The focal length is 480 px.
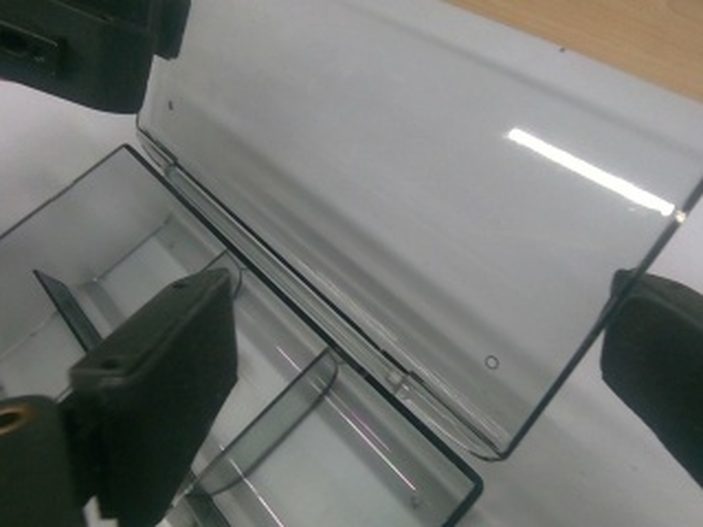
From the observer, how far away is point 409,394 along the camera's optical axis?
165mm

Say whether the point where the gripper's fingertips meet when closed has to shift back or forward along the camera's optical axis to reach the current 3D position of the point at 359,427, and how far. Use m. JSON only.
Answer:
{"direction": "forward", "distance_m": 0.050}

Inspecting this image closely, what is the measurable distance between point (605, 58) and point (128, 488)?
287 mm

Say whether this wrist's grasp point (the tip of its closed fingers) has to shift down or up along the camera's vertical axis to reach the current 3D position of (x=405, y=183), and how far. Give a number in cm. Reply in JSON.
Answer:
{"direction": "up", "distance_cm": 4.2}

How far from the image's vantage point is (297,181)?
22.6 centimetres

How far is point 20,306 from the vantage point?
20.1 cm

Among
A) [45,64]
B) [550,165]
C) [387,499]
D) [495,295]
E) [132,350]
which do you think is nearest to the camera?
[132,350]

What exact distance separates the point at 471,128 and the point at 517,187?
4.0 centimetres

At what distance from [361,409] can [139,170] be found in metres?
0.13

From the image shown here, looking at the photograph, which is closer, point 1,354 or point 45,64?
point 45,64

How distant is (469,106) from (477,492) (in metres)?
0.17

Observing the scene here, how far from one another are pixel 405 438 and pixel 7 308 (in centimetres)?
16.7

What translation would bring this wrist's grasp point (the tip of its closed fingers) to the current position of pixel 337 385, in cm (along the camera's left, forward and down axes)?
(1.8, 5.8, 3.7)

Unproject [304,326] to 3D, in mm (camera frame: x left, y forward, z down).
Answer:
(18, 184, 24)

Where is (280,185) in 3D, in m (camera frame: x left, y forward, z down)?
(0.033, 0.227, -0.037)

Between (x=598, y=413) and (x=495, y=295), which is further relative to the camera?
(x=495, y=295)

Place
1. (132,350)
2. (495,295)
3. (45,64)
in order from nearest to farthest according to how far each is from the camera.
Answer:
(132,350)
(45,64)
(495,295)

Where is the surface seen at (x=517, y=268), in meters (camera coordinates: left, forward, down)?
(-0.064, 0.180, 0.002)

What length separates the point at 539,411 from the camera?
154 mm

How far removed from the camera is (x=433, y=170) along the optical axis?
213 millimetres

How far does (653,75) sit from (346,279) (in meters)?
0.19

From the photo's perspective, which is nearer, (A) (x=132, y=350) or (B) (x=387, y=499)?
(A) (x=132, y=350)

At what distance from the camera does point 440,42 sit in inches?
10.00

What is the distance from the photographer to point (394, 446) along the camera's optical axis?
15.7 centimetres

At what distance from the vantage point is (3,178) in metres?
0.27

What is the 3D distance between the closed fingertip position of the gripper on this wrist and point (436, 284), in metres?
0.07

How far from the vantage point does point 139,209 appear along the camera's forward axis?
8.39 inches
